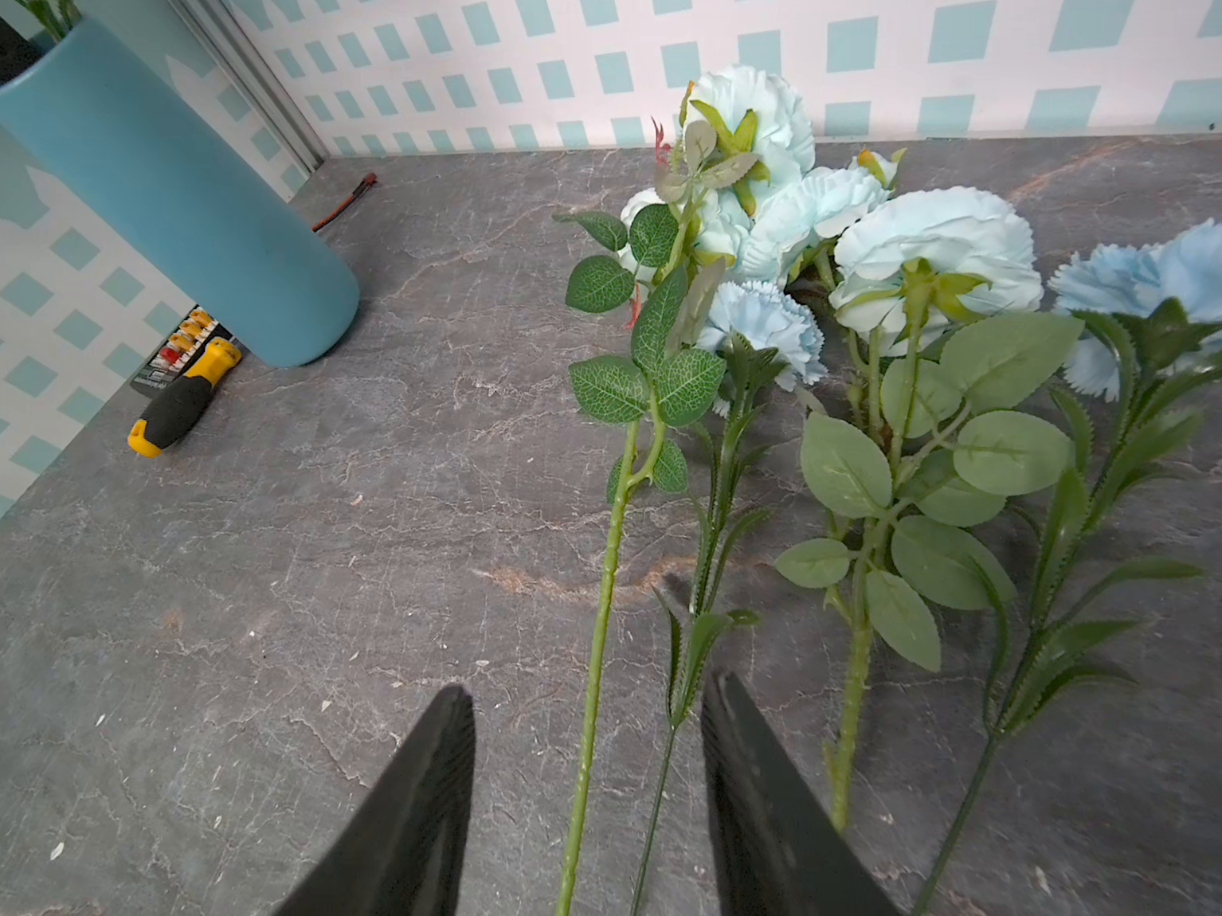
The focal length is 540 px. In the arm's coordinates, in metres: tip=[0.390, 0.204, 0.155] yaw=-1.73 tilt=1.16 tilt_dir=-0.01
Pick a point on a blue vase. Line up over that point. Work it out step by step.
Blue vase: pixel (94, 114)
Spot straight below the gripper: (705, 807)
Error right in the image ≈ -0.269 m
Error up in the image ≈ 0.292 m
Image right, in the arm's axes = (cos(yaw), sin(yaw)) = (cos(-1.73), sin(-1.73)) = (-0.159, -0.987)
Image up, in the arm's axes = (-sin(yaw), cos(yaw)) = (0.987, -0.159)
Move = error right × image right + error up × image up = -0.269 × (-0.159, -0.987) + 0.292 × (0.987, -0.159) = (0.331, 0.219) m
Goal = tip + move = (0.390, 0.204) + (0.331, 0.219) = (0.721, 0.423) m
Distance to move = √(0.331² + 0.219²) = 0.397 m
Lined up to begin with (within 0.02 m)? 0.397 ≥ 0.02, so no
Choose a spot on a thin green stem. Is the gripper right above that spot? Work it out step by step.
Thin green stem: pixel (630, 443)
Spot straight below the gripper: (705, 807)
Error right in the image ≈ -0.010 m
Error up in the image ≈ 0.129 m
Image right, in the arm's axes = (cos(yaw), sin(yaw)) = (cos(-1.73), sin(-1.73)) = (-0.159, -0.987)
Image up, in the arm's axes = (-sin(yaw), cos(yaw)) = (0.987, -0.159)
Move = error right × image right + error up × image up = -0.010 × (-0.159, -0.987) + 0.129 × (0.987, -0.159) = (0.129, -0.011) m
Goal = tip + move = (0.390, 0.204) + (0.129, -0.011) = (0.519, 0.193) m
Distance to move = √(0.129² + (-0.011)²) = 0.129 m
Lined up (within 0.02 m)? 0.129 ≥ 0.02, so no
